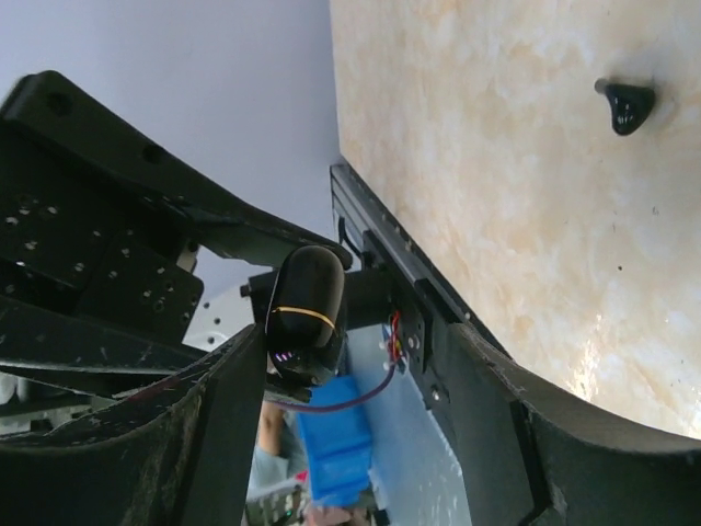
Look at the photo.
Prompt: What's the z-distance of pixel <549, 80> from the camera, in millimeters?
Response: 219 millimeters

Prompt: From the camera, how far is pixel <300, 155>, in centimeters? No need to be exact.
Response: 75 centimeters

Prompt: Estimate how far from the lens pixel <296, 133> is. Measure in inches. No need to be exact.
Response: 29 inches

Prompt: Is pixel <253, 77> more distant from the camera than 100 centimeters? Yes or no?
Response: no

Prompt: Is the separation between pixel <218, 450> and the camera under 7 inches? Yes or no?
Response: yes

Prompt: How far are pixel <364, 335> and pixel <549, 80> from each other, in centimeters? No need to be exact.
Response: 54 centimeters

